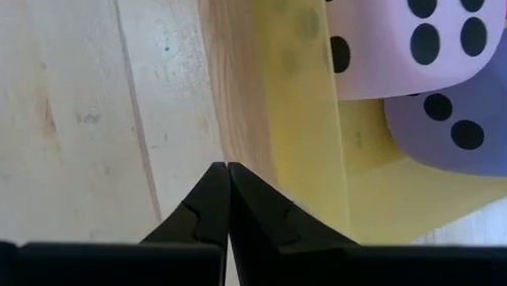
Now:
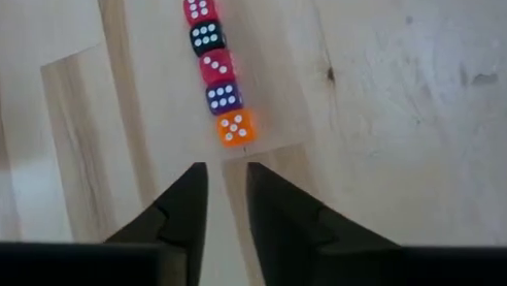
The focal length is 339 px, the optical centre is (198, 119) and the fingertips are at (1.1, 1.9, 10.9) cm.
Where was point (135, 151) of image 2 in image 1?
out of view
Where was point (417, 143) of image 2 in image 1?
[43, 165]
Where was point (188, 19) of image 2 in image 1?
out of view
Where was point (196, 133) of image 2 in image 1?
out of view
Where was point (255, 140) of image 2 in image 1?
out of view
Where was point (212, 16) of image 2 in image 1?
out of view
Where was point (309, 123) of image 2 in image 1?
out of view
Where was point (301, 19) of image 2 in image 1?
out of view
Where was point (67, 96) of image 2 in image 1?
out of view
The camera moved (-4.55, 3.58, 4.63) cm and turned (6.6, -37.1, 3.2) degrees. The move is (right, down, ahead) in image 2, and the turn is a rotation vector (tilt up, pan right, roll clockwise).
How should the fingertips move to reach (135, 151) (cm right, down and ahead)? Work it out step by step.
Match in image 1: out of view, so can't triangulate
Depth ≈ 16.8 cm
Right of the camera = (x - centre x) * depth / focal length = (135 - 198) * 16.8 / 339 = -3.1 cm
Down from the camera = (y - centre y) * depth / focal length = (151 - 119) * 16.8 / 339 = 1.6 cm
Offset = (right, down, depth) - fingertips = (-3.1, 1.6, 16.8) - (1.1, 1.9, 10.9) = (-4.2, -0.3, 5.9) cm
Between the fingers? no
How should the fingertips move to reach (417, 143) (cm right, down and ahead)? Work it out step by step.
Match in image 1: (43, 165)
Lens distortion: small
Corrected for the turn = (43, 165) rotated by (-6.6, 37.1, -3.2) degrees = (276, 204)
Parallax in x = 276 - 417 = -141 px
Pixels from centre = 276 - 198 = 78 px
Depth = (focal length * move right - pixels from centre * move ahead) / parallax = (339 * (-4.55) - 78 * 4.63) / (-141) = (-1542.45 - 361.14) / (-141) = -1903.59 / (-141) = 13.5 cm
Right of the camera ≈ 8.9 cm
Down from the camera ≈ 1.0 cm
Offset = (right, down, depth) - fingertips = (8.9, 1.0, 13.5) - (1.1, 1.9, 10.9) = (7.8, -0.9, 2.6) cm
Between the fingers? no
